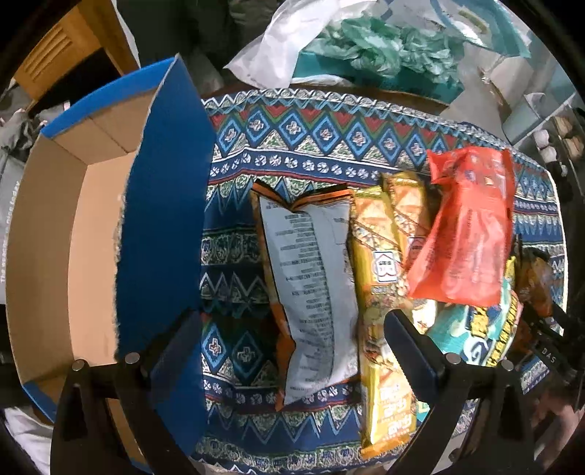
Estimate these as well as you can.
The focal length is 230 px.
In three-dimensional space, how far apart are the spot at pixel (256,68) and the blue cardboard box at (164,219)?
About 32 cm.

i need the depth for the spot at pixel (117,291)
About 8 cm.

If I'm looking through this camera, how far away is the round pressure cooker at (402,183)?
I can't spot any round pressure cooker.

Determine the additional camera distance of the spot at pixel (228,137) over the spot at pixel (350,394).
About 4 cm.

